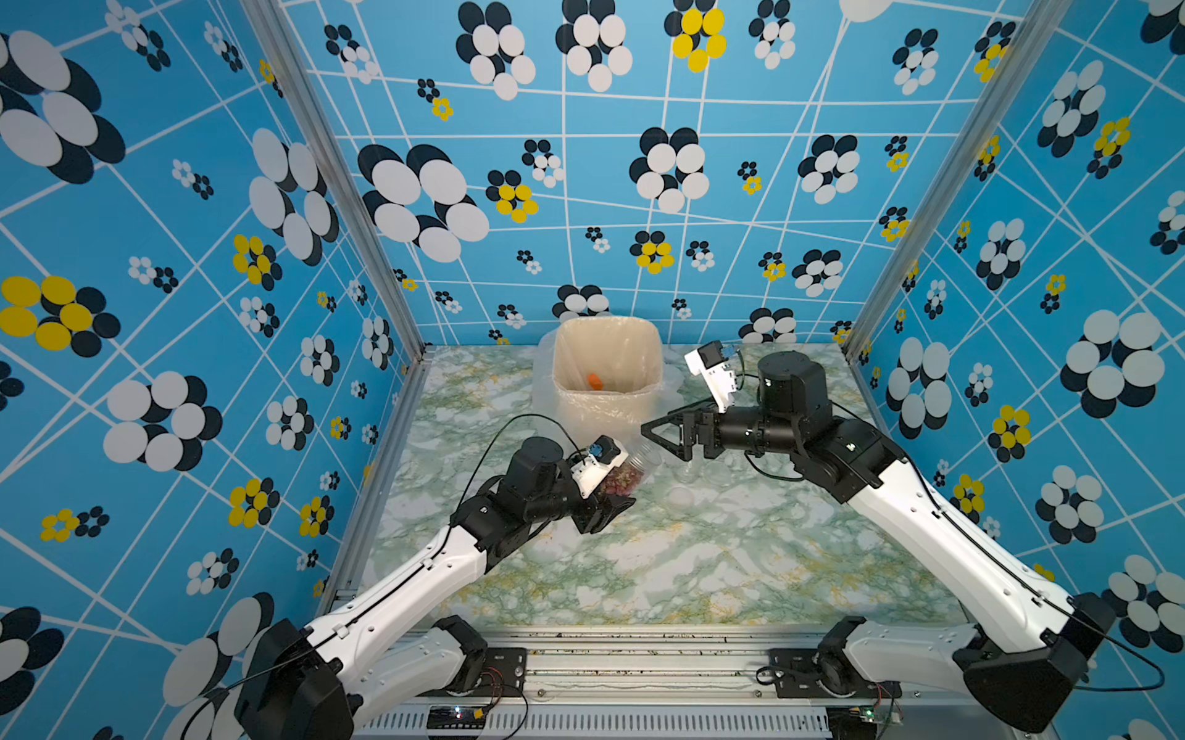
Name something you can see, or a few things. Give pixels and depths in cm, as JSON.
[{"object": "clear jar lid", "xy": [679, 496], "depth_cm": 96.0}]
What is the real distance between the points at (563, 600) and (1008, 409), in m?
0.852
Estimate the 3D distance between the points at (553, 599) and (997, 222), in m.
1.040
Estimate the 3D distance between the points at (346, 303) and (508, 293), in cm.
35.5
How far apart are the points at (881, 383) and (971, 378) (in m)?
0.281
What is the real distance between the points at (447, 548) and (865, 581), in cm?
76.1
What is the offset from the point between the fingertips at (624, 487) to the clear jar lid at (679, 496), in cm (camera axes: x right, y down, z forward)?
12.5, 6.4, 20.6
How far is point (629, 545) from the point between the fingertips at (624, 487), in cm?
20.3
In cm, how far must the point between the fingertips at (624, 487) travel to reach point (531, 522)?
20.5
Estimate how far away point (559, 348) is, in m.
0.886
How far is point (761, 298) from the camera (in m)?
1.152
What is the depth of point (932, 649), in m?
0.513
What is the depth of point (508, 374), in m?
1.175
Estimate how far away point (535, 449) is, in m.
0.602
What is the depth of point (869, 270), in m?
1.073
